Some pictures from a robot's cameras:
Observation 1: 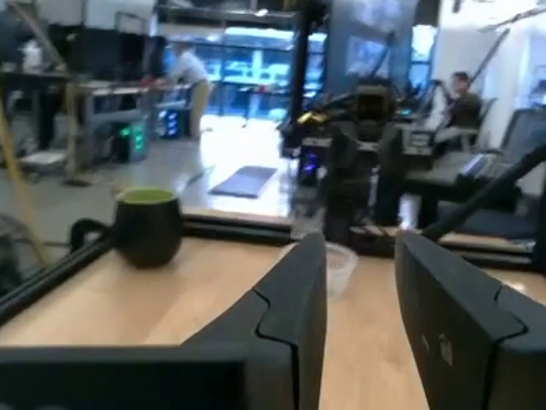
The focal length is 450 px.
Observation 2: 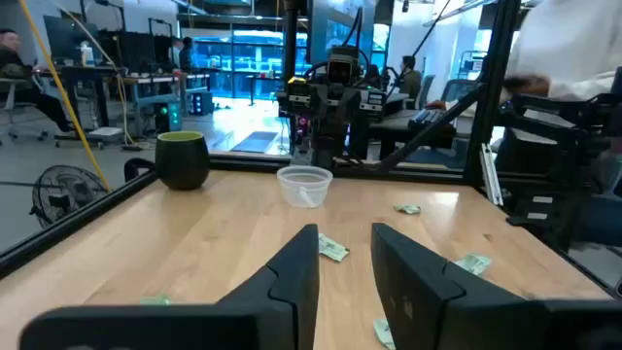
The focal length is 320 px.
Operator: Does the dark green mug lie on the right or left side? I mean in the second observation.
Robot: Left.
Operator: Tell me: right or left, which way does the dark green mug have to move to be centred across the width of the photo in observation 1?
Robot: Right.
